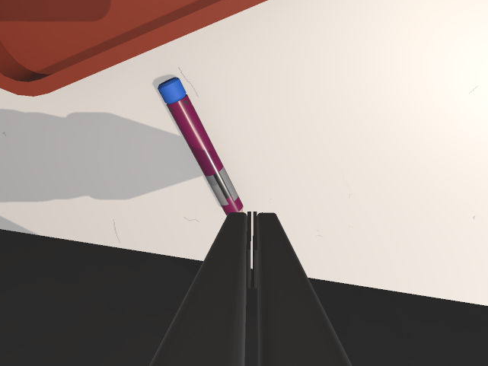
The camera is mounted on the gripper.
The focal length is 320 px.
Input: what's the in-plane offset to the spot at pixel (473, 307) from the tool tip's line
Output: right by 26.9 centimetres / down by 26.4 centimetres
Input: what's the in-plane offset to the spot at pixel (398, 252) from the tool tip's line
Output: right by 8.4 centimetres / down by 5.8 centimetres
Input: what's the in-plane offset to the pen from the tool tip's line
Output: left by 2.3 centimetres / up by 1.3 centimetres
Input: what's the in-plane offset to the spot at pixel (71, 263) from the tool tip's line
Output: left by 18.4 centimetres / down by 17.5 centimetres
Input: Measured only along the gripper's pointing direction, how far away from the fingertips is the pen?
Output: 4.1 centimetres
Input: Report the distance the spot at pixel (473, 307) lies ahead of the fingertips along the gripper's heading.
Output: 17.3 centimetres
